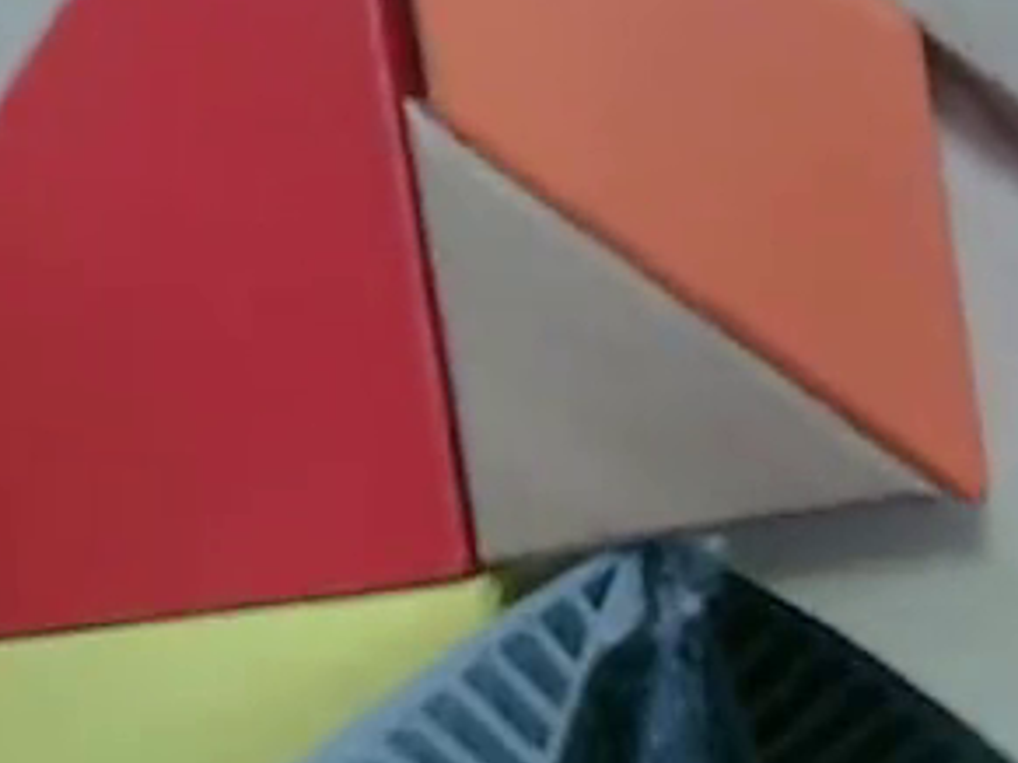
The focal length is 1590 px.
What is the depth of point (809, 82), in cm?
10.4
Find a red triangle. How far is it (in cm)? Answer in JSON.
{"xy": [138, 383], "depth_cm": 11.0}
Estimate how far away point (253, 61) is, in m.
0.107
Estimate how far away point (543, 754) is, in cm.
10.4
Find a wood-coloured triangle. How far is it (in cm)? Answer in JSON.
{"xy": [610, 411], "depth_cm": 10.7}
